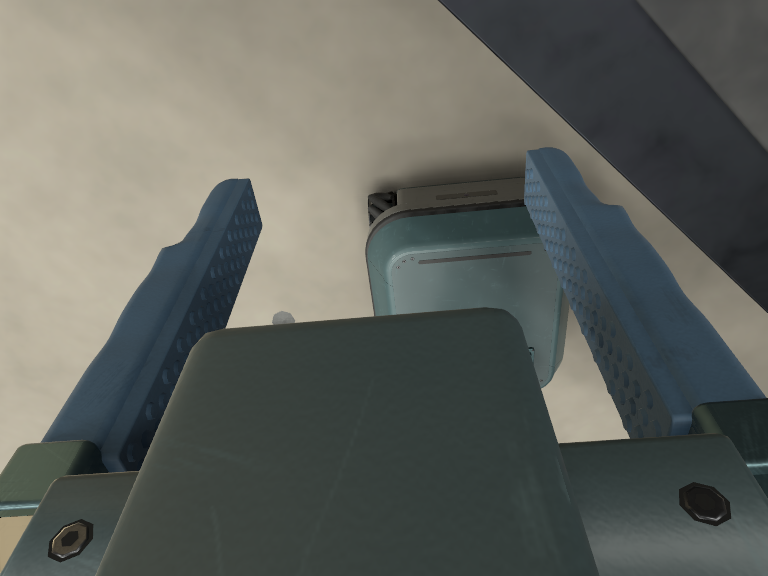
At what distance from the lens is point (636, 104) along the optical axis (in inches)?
15.45

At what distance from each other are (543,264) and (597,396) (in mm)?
824

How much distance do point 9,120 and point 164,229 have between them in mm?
414

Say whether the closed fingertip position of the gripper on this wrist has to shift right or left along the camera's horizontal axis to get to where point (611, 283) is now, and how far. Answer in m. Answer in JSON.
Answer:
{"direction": "right", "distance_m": 0.042}

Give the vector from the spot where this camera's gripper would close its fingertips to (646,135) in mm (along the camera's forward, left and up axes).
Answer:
(240, -193, 83)

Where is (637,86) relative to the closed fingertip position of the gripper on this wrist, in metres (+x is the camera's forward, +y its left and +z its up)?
(0.219, -0.176, 0.112)

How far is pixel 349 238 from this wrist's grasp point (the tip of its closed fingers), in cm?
130.9

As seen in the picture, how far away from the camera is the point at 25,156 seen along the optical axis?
133.5cm

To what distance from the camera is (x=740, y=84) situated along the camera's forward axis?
38.0cm

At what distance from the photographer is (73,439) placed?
0.280ft

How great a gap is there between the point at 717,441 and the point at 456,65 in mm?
1259

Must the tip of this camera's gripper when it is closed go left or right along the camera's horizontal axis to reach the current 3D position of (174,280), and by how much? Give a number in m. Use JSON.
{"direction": "left", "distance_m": 0.047}

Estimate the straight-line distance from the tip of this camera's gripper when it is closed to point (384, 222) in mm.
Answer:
1072

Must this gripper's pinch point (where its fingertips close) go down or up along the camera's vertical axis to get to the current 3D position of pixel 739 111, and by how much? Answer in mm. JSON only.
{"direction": "up", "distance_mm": 96}

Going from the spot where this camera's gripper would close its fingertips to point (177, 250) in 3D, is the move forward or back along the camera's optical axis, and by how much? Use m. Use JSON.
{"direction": "back", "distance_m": 0.036}

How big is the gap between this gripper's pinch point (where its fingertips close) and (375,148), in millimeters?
1194

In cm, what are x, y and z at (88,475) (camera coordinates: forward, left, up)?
(6.7, 3.6, -2.3)

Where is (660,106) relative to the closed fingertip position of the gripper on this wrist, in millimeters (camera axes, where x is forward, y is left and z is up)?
(227, -197, 100)

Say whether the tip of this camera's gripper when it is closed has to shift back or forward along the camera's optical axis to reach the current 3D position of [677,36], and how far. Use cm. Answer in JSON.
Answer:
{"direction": "forward", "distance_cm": 19.6}

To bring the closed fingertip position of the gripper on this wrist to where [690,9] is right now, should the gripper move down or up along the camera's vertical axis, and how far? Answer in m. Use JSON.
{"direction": "up", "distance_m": 0.149}
